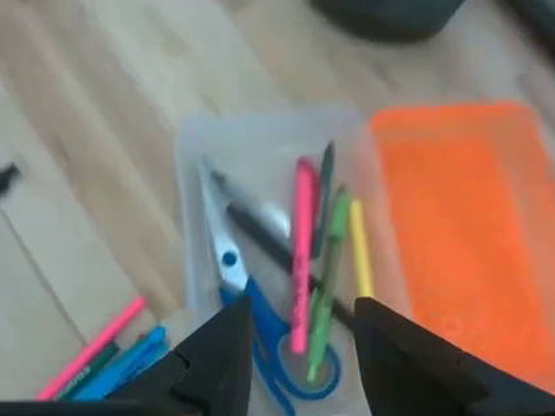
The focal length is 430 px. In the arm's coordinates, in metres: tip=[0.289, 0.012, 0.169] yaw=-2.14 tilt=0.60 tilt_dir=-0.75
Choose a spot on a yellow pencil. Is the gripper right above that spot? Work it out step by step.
Yellow pencil: pixel (360, 251)
Spot straight below the gripper: (245, 330)
Error right in the image ≈ 0.075 m
Error up in the image ≈ 0.053 m
Image right, in the arm's axes = (cos(yaw), sin(yaw)) = (cos(-2.14), sin(-2.14)) = (-0.539, -0.842)
Image up, in the arm's axes = (-sin(yaw), cos(yaw)) = (0.842, -0.539)
Move = error right · image right + error up · image up = 0.075 · (-0.539, -0.842) + 0.053 · (0.842, -0.539) = (0.004, -0.092) m
Target = tip + move = (0.289, 0.012) + (0.004, -0.092) = (0.293, -0.080) m
Length of the move = √(0.004² + (-0.092)²) = 0.092 m
Lined up (within 0.02 m)? 0.092 ≥ 0.02, so no
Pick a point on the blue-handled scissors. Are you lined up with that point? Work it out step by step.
Blue-handled scissors: pixel (262, 346)
Spot straight below the gripper: (245, 330)
Error right in the image ≈ 0.010 m
Error up in the image ≈ -0.010 m
Image right, in the arm's axes = (cos(yaw), sin(yaw)) = (cos(-2.14), sin(-2.14)) = (-0.539, -0.842)
Image up, in the arm's axes = (-sin(yaw), cos(yaw)) = (0.842, -0.539)
Move = error right · image right + error up · image up = 0.010 · (-0.539, -0.842) + (-0.010) · (0.842, -0.539) = (-0.014, -0.003) m
Target = tip + move = (0.289, 0.012) + (-0.014, -0.003) = (0.275, 0.009) m
Length of the move = √((-0.014)² + (-0.003)²) = 0.014 m
Lined up (within 0.02 m)? 0.014 < 0.02, so yes
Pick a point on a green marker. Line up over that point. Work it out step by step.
Green marker: pixel (328, 285)
Spot straight below the gripper: (245, 330)
Error right in the image ≈ 0.053 m
Error up in the image ≈ 0.029 m
Image right, in the arm's axes = (cos(yaw), sin(yaw)) = (cos(-2.14), sin(-2.14)) = (-0.539, -0.842)
Image up, in the arm's axes = (-sin(yaw), cos(yaw)) = (0.842, -0.539)
Move = error right · image right + error up · image up = 0.053 · (-0.539, -0.842) + 0.029 · (0.842, -0.539) = (-0.004, -0.060) m
Target = tip + move = (0.289, 0.012) + (-0.004, -0.060) = (0.285, -0.048) m
Length of the move = √((-0.004)² + (-0.060)²) = 0.060 m
Lined up to begin with (within 0.02 m)? 0.060 ≥ 0.02, so no
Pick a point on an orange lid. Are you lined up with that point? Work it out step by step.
Orange lid: pixel (480, 238)
Spot straight below the gripper: (245, 330)
Error right in the image ≈ 0.178 m
Error up in the image ≈ 0.070 m
Image right, in the arm's axes = (cos(yaw), sin(yaw)) = (cos(-2.14), sin(-2.14)) = (-0.539, -0.842)
Image up, in the arm's axes = (-sin(yaw), cos(yaw)) = (0.842, -0.539)
Move = error right · image right + error up · image up = 0.178 · (-0.539, -0.842) + 0.070 · (0.842, -0.539) = (-0.037, -0.188) m
Target = tip + move = (0.289, 0.012) + (-0.037, -0.188) = (0.252, -0.176) m
Length of the move = √((-0.037)² + (-0.188)²) = 0.192 m
Lined up (within 0.02 m)? 0.192 ≥ 0.02, so no
